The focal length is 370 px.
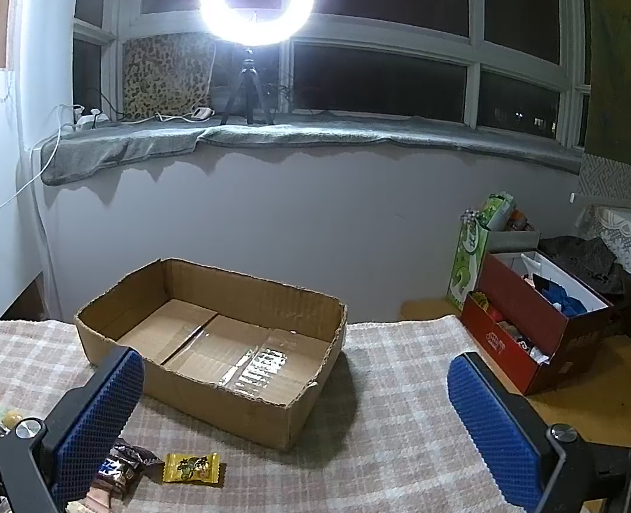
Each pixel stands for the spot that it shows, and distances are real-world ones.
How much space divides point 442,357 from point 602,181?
97.1 cm

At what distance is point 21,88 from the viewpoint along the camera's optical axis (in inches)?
22.94

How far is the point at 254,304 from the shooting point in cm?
43.5

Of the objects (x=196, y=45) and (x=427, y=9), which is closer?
(x=196, y=45)

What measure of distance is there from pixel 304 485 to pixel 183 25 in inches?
59.55

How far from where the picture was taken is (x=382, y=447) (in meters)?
0.290

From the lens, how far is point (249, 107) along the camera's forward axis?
85.5 centimetres

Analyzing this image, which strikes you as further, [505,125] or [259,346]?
[505,125]

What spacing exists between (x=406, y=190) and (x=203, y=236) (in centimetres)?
48.6

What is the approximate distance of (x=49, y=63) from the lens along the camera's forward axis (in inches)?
26.88

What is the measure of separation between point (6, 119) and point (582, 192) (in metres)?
1.544

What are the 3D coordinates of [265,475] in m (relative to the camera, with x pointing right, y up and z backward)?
(-0.038, -0.177, -0.259)

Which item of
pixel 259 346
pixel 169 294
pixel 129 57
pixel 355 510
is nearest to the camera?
pixel 355 510

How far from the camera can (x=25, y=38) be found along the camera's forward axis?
545 millimetres

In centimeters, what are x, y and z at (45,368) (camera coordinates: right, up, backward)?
(-30.5, -13.1, -32.4)

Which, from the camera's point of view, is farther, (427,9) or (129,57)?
(427,9)

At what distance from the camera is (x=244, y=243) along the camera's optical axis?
832mm

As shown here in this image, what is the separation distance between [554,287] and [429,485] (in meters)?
0.689

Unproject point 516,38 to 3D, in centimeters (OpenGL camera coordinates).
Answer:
(104.2, 109.0, -142.8)

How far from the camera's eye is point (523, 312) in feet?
2.296

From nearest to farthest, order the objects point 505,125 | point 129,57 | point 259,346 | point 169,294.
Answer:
point 259,346 < point 169,294 < point 129,57 < point 505,125

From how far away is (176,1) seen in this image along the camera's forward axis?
1.153 meters

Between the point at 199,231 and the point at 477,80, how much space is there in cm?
146.8
